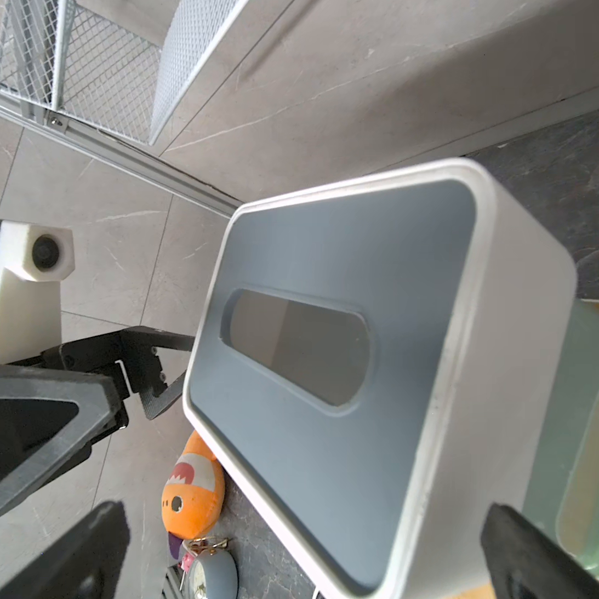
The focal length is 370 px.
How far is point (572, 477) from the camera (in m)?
0.15
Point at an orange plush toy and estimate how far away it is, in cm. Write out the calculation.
Position in the image: (192, 495)
Endpoints: (170, 476), (222, 501)
Size in pixels = √((222 − 170)² + (501 − 476)²) = 58 px
Real size ≈ 9.5 cm
Distance = focal length × real size ÷ size in pixels = 370 × 9.5 ÷ 58 = 60.6 cm
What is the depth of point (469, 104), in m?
0.38
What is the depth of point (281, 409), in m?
0.15
